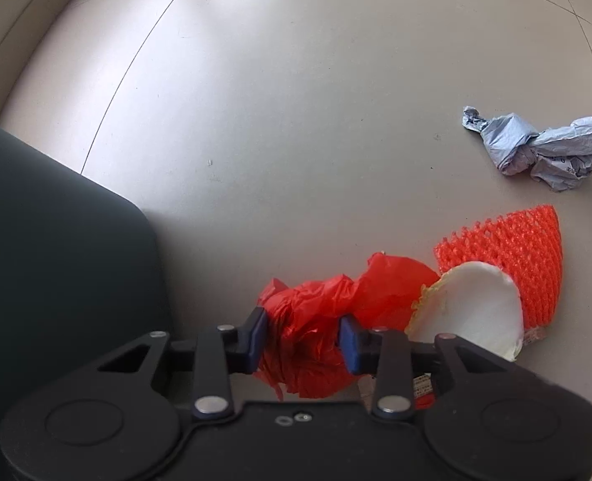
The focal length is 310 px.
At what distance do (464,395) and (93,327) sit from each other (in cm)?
19.7

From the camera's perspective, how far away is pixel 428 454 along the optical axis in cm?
4.2

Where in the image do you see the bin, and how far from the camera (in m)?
[61, 250], 0.149 m

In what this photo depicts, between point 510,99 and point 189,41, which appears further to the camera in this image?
point 189,41

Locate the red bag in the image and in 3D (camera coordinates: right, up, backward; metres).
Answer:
[332, 313], at (0.016, -0.032, -0.132)

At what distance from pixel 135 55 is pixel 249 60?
0.614 feet

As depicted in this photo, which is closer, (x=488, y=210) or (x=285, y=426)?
(x=285, y=426)

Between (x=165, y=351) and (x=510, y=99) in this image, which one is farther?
(x=510, y=99)

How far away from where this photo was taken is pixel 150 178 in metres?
0.284

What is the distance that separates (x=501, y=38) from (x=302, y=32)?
216mm

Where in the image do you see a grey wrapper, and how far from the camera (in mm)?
[539, 151], 187 mm

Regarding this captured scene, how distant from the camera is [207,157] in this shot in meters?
0.271

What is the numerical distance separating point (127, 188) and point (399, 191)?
266 mm

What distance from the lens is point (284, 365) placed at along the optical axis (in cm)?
13.6

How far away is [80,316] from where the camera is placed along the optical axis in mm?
151

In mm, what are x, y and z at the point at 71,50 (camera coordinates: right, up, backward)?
(-415, 349, -374)

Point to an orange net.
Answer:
(514, 246)

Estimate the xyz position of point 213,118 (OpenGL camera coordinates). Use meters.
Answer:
(-0.079, 0.117, -0.276)

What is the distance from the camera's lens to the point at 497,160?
8.07 inches

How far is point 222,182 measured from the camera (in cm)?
26.5

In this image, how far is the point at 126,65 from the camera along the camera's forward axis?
0.321 meters

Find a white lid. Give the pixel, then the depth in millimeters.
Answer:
(472,313), 169 millimeters
